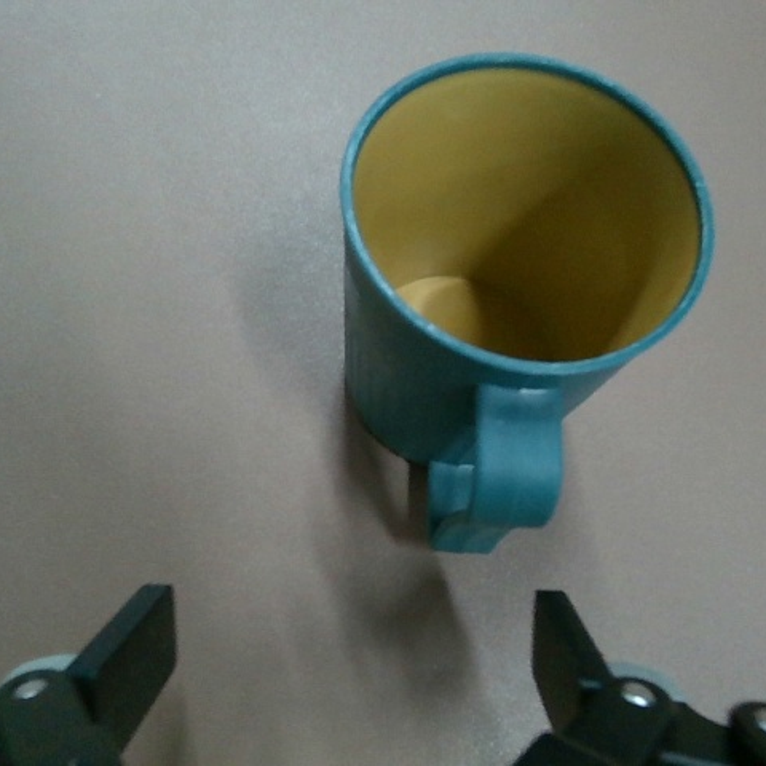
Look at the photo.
(1) Seen from the camera, to align the gripper with the cup, should I move the gripper right or left?
Solution: right
(2) If the gripper ignored the item closer to the image's top edge, which of the handle or the cup would it pick?
Solution: the handle
(3) If an object at the centre and the cup were listed from left to right, would the cup be listed before or after the centre object?
Solution: after
(4) In a depth image where larger numbers mean farther from the camera, which would have the smaller value, the handle or the cup?
Solution: the handle
(5) To stretch a string straight from the camera to one object, which needs the longer string, the cup or the handle?
Solution: the cup
